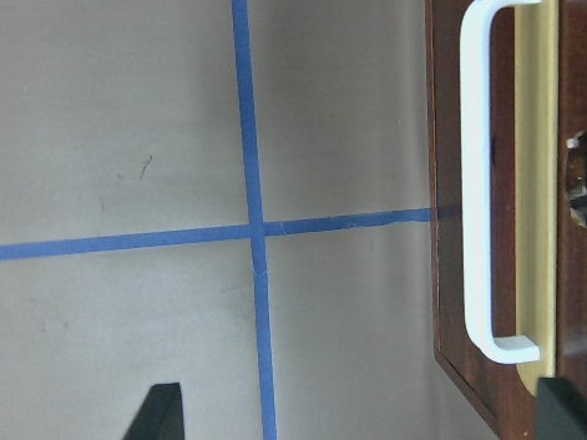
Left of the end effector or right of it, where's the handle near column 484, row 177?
Right.

